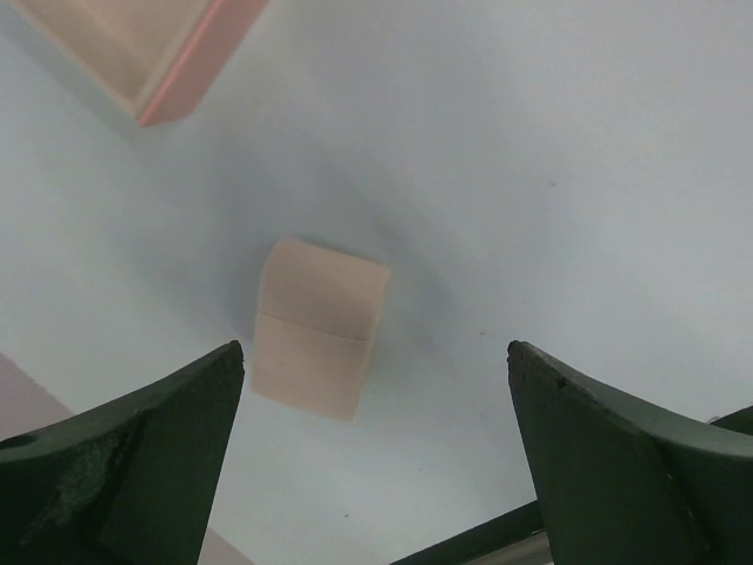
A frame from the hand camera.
Is the small tan block at <317, 328> still farther away than 0.4 inches along the line the tool tip is pointing? (yes/no) Yes.
Right or left: which way to slide the gripper toward the small tan block at <317, 328>? Left.
